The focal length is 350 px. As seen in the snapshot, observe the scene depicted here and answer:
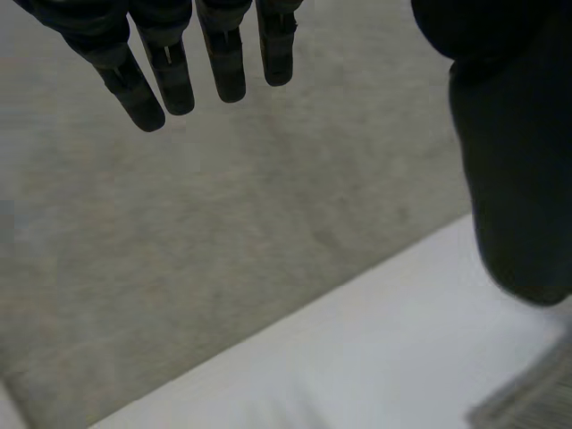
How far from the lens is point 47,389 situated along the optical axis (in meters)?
0.580

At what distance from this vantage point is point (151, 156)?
2.052ft

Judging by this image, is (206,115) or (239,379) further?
(206,115)

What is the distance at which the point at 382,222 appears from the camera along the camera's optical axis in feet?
2.480

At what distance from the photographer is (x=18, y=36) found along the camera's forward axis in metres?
0.567

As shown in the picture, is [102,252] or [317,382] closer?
[317,382]

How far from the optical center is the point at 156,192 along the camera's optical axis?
24.71 inches

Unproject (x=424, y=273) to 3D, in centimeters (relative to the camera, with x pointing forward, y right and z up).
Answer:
(55.3, 21.7, -8.9)

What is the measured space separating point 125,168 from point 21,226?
0.617ft

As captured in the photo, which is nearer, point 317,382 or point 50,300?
point 317,382

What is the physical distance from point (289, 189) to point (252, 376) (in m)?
0.350

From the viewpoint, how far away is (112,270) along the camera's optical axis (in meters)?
0.607

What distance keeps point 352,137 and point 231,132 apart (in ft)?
0.834

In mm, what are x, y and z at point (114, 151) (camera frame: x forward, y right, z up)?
(608, -300, 115)

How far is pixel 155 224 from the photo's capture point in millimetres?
627

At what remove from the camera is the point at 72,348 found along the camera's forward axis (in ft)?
1.936

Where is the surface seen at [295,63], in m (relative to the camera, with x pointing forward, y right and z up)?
(0.703, 0.017, 0.311)

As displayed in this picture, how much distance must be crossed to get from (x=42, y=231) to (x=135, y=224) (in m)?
0.145

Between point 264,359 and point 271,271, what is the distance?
193 mm

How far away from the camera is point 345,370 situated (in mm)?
421

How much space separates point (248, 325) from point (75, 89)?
20.41 inches
